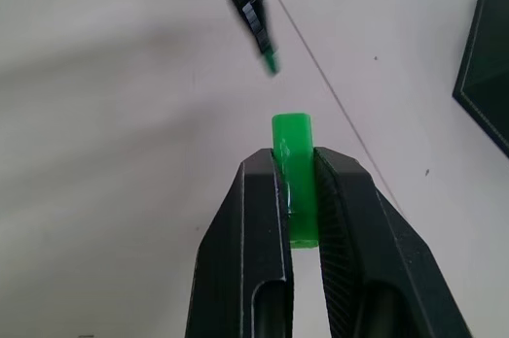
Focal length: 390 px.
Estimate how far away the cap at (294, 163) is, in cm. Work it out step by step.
Actual span: about 3.3 cm
Edge pixels: (290, 112), (303, 247)
Apparent span = sqrt((303 - 290)^2 + (247 - 112)^2) = 136 px
Depth = focal length * actual span / apparent span = 390 * 3.3 / 136 = 9.5 cm
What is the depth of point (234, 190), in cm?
7.5
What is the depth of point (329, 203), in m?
0.075
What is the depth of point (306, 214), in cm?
8.8
